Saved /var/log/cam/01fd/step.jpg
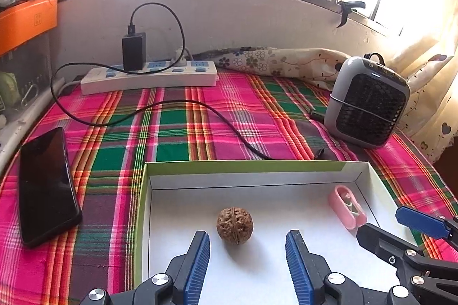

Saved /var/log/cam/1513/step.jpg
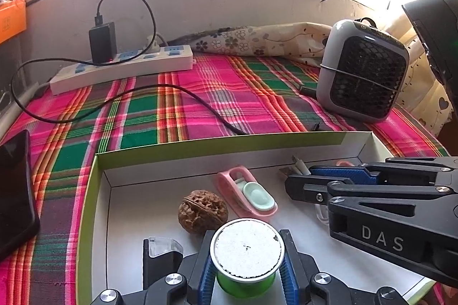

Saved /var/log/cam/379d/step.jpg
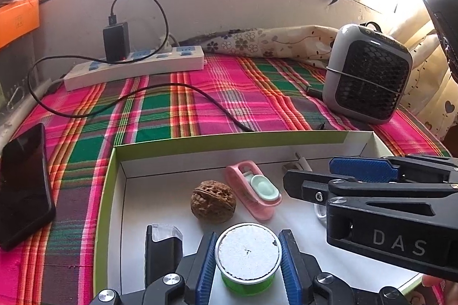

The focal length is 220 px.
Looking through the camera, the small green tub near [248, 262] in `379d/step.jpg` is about 4.0 inches away.
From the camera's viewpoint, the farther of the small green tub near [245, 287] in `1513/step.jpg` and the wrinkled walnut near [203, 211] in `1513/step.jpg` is the wrinkled walnut.
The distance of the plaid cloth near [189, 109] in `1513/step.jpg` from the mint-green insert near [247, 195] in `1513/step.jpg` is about 5.8 inches.
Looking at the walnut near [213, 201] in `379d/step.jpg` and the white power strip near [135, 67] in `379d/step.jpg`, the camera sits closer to the walnut.
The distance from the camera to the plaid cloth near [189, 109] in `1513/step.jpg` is 9.2 inches.
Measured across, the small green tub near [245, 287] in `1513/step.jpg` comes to 1.3 inches.
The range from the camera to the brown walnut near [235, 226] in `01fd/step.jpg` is 6.4 inches.
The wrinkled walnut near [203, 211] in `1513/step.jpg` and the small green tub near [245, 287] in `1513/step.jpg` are 1.9 inches apart.
